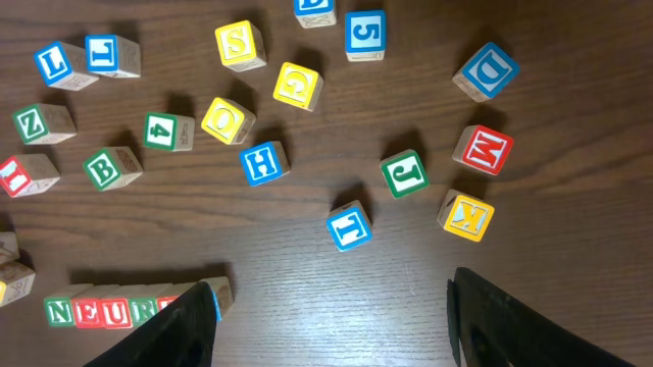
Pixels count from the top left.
[request] If the aim is to nudge the yellow cube at (298, 88) so it ends up further from the block at (491, 69), should the gripper contact the yellow cube at (298, 88) on its left or right side from the camera's perspective?
[reply] Right
[request] If this photo were printed on thin paper and viewed through the back against a light, would the block at (491, 69) appear to the right or left of the yellow cube at (298, 88)?
[reply] Left
